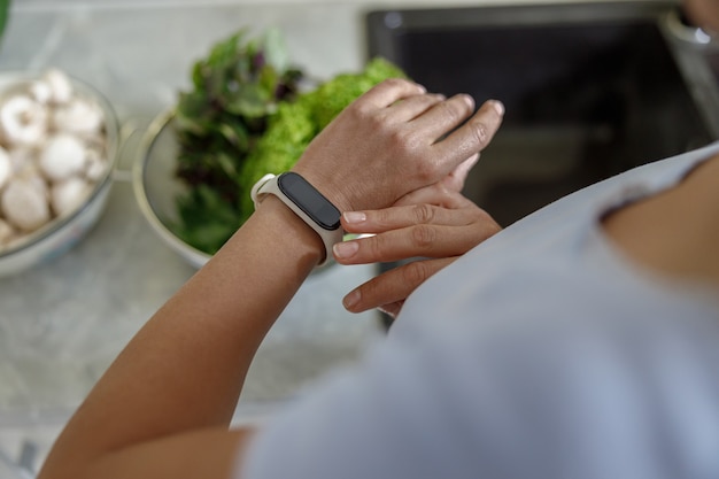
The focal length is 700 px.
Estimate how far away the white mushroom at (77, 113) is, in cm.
88.6
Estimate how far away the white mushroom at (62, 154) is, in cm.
83.5
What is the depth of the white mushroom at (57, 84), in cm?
90.6
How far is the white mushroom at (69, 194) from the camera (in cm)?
83.1
